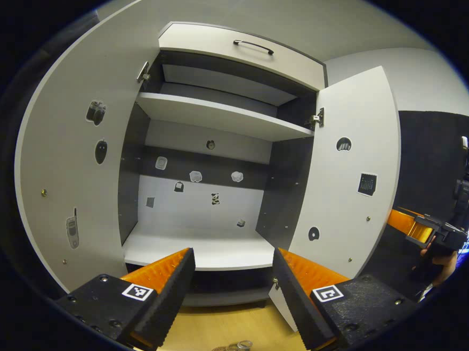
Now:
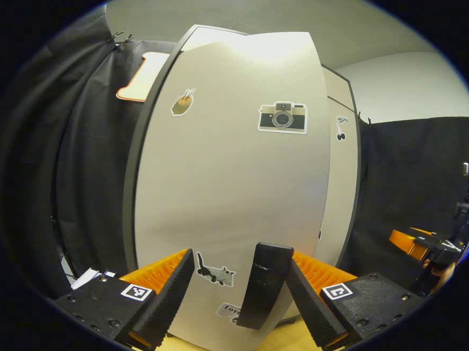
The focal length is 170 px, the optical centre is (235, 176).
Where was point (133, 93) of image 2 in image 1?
hidden
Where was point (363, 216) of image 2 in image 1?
hidden
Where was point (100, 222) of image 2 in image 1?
hidden
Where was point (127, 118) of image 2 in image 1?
hidden
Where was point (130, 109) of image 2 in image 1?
hidden
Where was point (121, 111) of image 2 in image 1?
hidden
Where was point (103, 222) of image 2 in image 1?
hidden
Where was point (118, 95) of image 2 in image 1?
hidden
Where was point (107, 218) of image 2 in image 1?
hidden
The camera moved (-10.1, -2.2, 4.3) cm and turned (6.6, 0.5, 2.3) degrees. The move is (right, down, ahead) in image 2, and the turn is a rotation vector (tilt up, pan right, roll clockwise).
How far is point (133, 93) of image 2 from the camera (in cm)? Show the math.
In image 1: hidden, so can't triangulate
Estimated depth ≈ 45.1 cm
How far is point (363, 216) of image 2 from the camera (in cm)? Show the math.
In image 1: hidden, so can't triangulate
Estimated depth ≈ 66.5 cm
